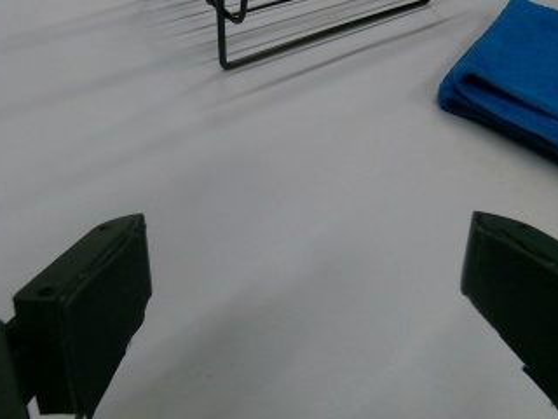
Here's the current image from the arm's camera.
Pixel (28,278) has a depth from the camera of 13.5 centimetres.
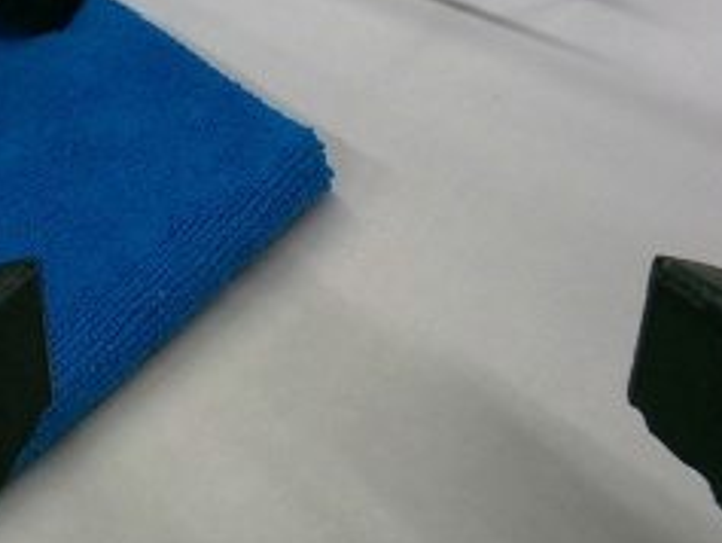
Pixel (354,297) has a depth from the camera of 15.7 centimetres.
